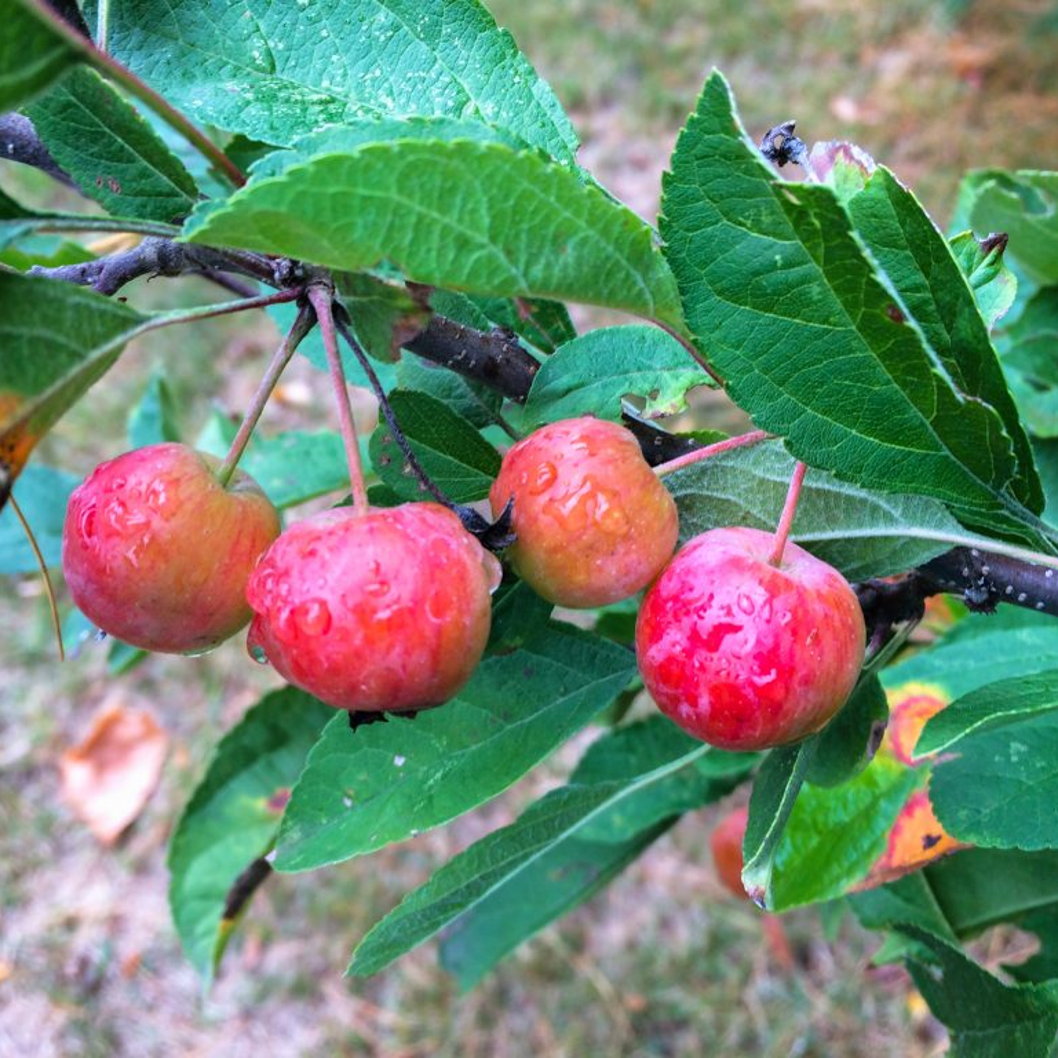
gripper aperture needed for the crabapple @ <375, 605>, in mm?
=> approximately 30 millimeters
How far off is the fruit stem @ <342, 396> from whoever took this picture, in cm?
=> approximately 23.5 centimeters
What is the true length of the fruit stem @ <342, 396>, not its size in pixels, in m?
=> approximately 0.032 meters
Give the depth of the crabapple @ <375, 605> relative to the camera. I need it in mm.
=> approximately 227 millimeters
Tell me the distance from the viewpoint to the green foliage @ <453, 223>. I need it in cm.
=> approximately 21.7 centimeters
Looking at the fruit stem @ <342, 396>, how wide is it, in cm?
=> approximately 0.2 centimeters
